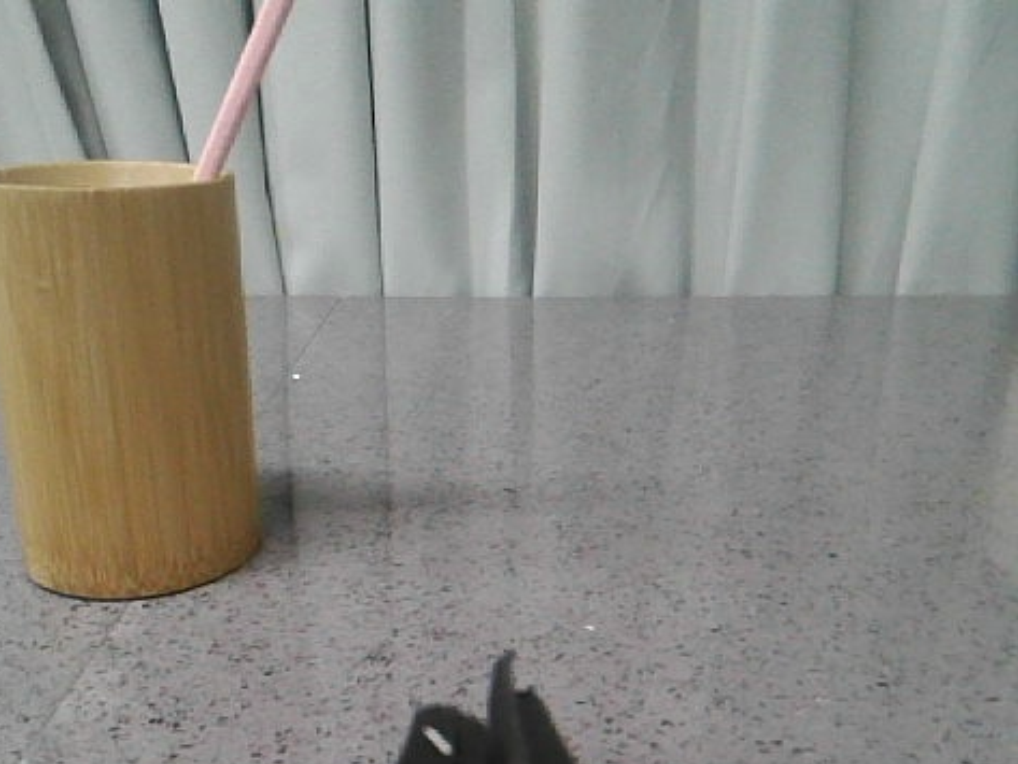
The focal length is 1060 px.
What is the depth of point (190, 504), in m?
0.34
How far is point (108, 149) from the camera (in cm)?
72.4
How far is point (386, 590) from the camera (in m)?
0.35
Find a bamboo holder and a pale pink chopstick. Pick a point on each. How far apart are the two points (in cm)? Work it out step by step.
Bamboo holder: pixel (108, 259), depth: about 30.5 cm
Pale pink chopstick: pixel (214, 149), depth: about 32.4 cm
Offset in the image plane: about 4.5 cm
Depth offset = 32.4 - 30.5 = 1.9 cm
Total distance = sqrt(offset in the image plane^2 + depth offset^2) = sqrt(4.5^2 + 1.9^2) = 4.9 cm
